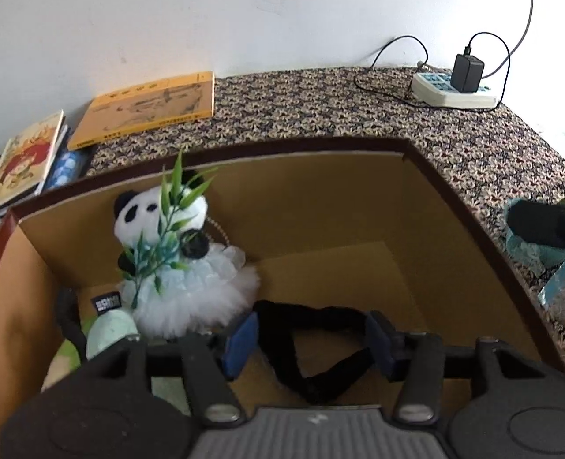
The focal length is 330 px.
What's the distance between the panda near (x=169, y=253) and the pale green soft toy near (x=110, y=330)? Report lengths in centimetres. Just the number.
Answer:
6.2
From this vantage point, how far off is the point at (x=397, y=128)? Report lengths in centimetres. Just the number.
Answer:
44.1
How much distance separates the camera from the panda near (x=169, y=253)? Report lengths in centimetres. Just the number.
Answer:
20.0
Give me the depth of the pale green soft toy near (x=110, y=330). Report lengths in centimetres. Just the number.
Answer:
15.9
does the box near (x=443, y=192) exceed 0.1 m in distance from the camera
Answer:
yep
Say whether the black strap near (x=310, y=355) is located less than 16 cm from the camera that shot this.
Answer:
nope
